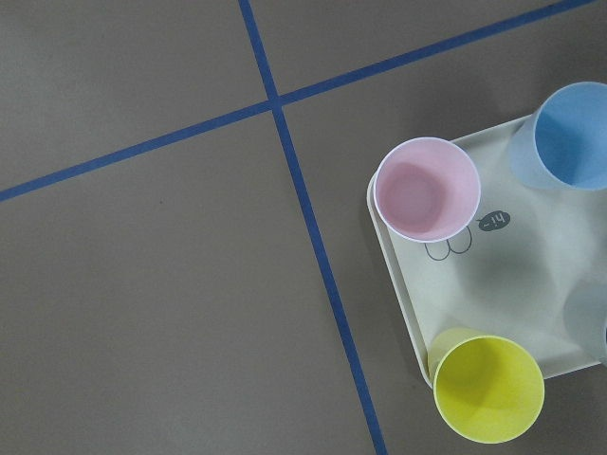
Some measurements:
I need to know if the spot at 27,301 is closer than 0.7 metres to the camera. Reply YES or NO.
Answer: YES
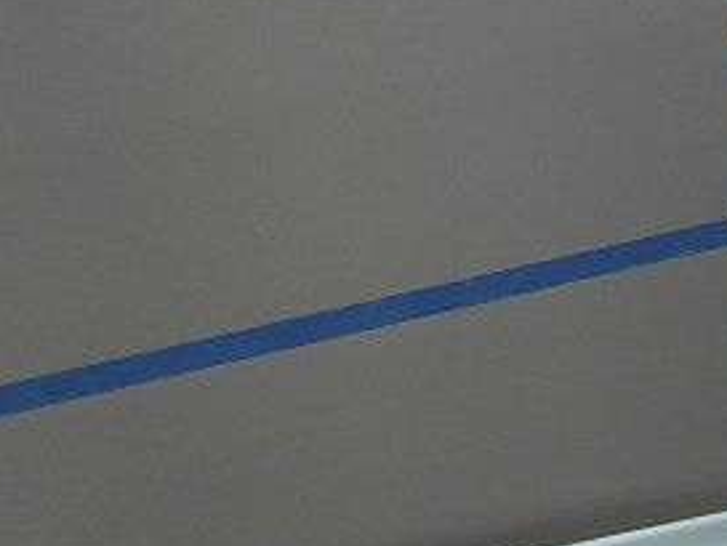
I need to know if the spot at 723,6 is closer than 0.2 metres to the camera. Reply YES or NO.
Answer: NO
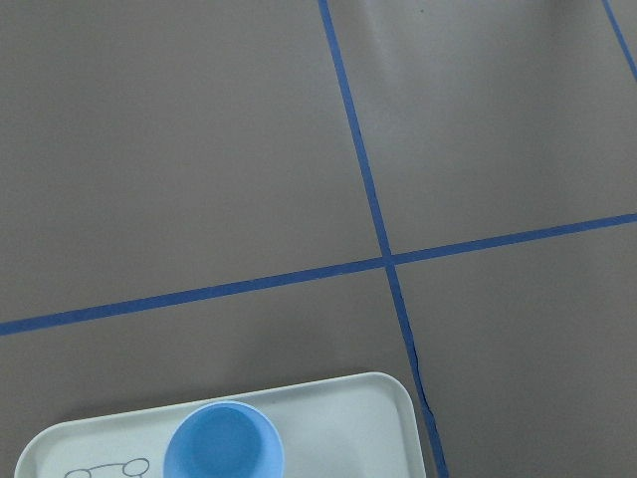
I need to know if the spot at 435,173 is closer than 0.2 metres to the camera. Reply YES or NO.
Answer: NO
